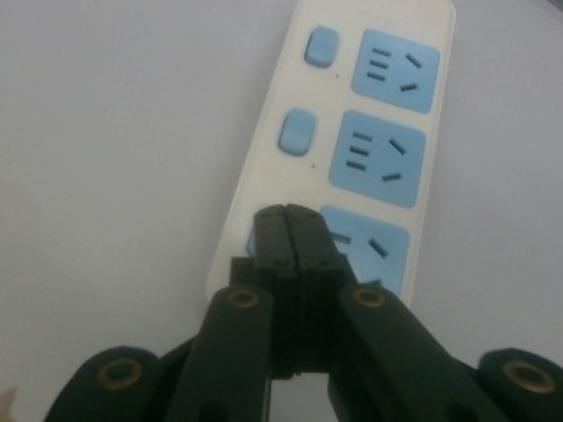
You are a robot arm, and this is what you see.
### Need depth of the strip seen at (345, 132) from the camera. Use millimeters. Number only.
153

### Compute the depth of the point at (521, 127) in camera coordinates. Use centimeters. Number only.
20.4

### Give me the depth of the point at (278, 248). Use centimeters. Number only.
9.0

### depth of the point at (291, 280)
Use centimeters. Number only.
8.2

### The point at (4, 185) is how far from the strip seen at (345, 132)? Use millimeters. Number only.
145

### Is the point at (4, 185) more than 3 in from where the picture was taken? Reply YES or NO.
YES

